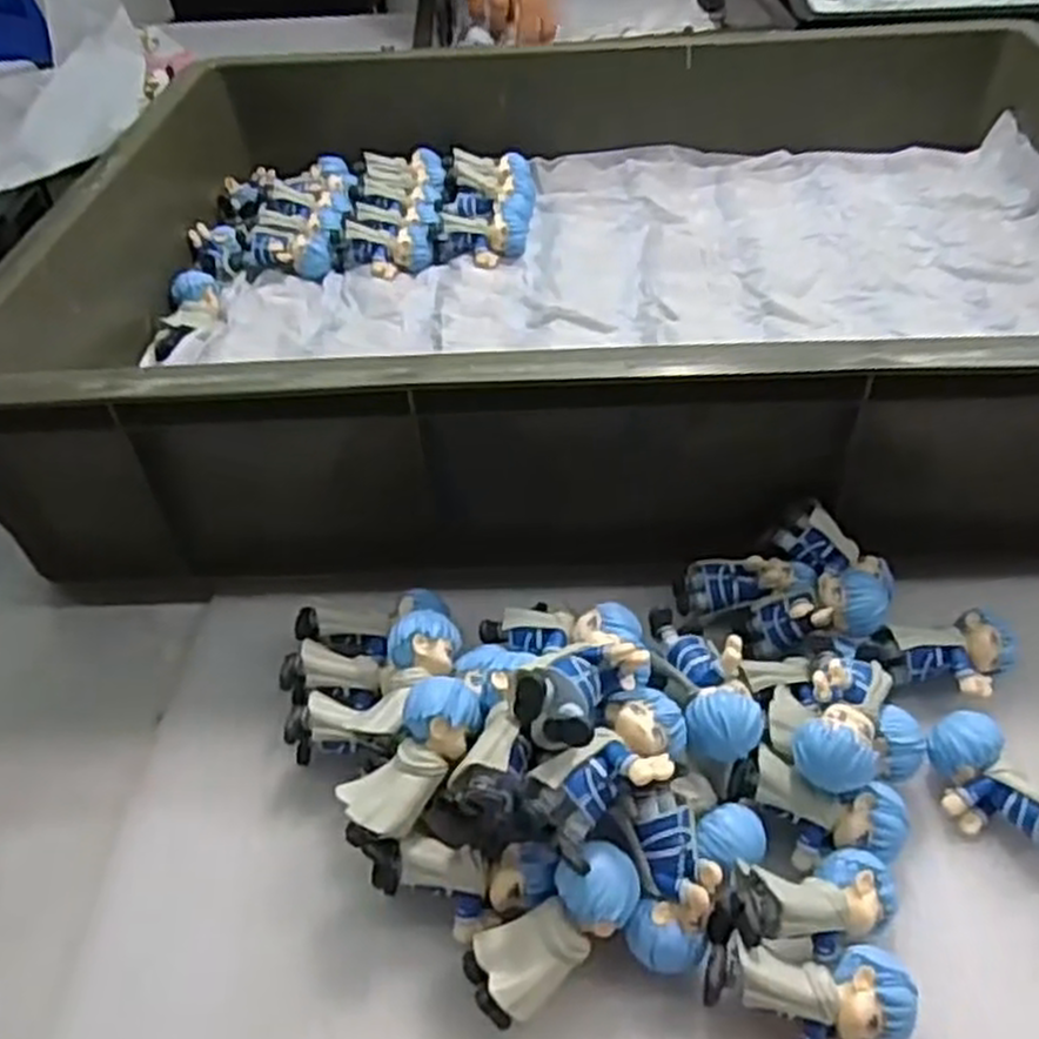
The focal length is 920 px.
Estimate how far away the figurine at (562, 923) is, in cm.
29.1
